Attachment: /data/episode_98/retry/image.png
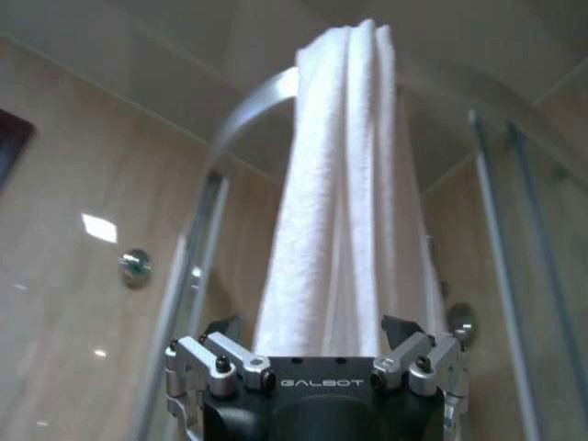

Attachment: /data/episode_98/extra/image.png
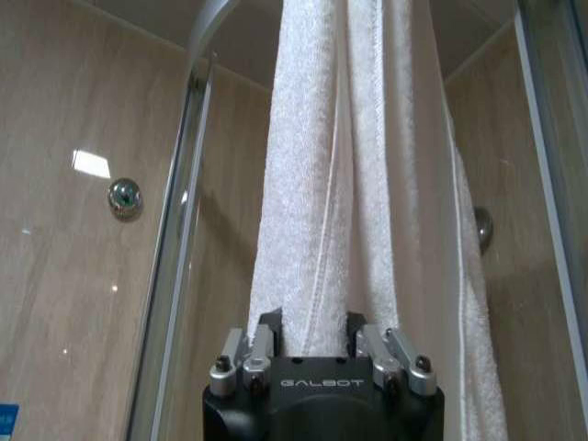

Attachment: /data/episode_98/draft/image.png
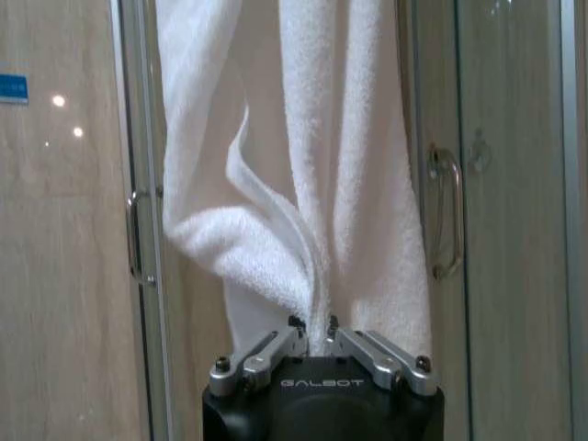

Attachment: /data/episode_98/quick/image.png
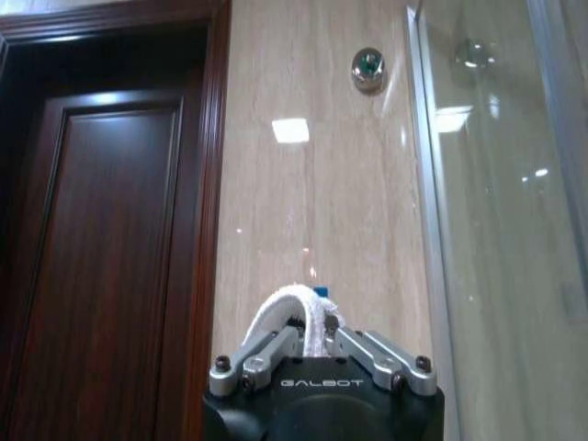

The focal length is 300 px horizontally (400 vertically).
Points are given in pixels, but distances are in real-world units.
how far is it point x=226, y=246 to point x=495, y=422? about 64.2 centimetres
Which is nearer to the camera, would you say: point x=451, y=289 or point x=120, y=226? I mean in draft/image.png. point x=451, y=289
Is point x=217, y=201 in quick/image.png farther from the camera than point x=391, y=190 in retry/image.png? yep
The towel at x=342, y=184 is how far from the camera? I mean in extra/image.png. about 20.1 centimetres
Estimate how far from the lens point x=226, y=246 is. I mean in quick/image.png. about 77.6 centimetres
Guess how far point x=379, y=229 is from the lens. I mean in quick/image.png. about 71.9 centimetres
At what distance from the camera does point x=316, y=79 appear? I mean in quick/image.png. about 85.5 centimetres
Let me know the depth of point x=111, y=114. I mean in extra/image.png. about 94.1 centimetres
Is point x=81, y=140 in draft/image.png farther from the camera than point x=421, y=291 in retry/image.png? yep
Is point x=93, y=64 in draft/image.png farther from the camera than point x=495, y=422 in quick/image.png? yep
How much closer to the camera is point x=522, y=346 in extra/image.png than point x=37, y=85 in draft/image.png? 16.5 centimetres
